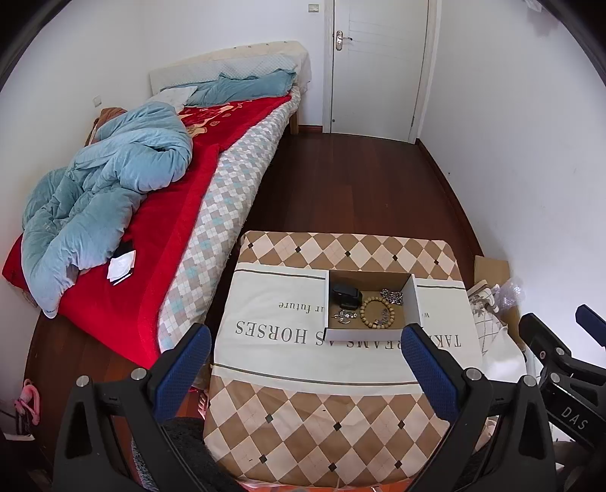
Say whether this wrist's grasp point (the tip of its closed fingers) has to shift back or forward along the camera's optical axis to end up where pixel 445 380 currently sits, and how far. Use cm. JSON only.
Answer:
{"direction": "back", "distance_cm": 6.5}

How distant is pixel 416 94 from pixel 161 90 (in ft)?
8.173

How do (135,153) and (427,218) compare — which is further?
(427,218)

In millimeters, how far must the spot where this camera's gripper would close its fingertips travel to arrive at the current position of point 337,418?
331

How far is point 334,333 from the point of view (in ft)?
1.279

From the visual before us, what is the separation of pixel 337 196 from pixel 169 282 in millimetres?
1167

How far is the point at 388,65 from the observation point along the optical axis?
1.406 meters

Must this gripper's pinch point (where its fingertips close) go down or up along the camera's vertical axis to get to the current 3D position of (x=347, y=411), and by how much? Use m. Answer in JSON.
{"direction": "down", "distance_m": 0.243}

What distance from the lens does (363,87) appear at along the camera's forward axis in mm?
1631

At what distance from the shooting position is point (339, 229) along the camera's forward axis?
1.242 meters

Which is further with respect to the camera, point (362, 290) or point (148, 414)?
point (362, 290)

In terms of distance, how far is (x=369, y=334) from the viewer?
0.393m

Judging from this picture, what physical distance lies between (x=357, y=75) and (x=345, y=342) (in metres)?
2.114

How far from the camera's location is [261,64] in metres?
1.438

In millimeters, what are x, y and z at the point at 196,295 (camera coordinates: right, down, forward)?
(-253, 90, 497)

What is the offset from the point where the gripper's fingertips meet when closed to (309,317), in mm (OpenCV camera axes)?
(10, 89, 332)

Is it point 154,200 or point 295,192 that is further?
point 295,192

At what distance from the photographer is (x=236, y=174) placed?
76.4 centimetres

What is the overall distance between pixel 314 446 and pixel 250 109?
61.86 inches

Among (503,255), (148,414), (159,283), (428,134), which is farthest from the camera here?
(428,134)

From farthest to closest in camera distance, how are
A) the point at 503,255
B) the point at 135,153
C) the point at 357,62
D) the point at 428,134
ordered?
the point at 428,134 > the point at 357,62 > the point at 503,255 > the point at 135,153

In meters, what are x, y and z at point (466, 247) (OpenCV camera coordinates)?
(0.985, -0.057, 1.175)

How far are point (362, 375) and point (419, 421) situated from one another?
0.157m

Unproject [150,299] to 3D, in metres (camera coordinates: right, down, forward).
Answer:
(-0.339, 0.093, 0.422)

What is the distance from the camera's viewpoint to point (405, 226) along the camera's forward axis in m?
1.267

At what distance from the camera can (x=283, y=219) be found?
1.295 m

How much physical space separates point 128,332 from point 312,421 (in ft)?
1.423
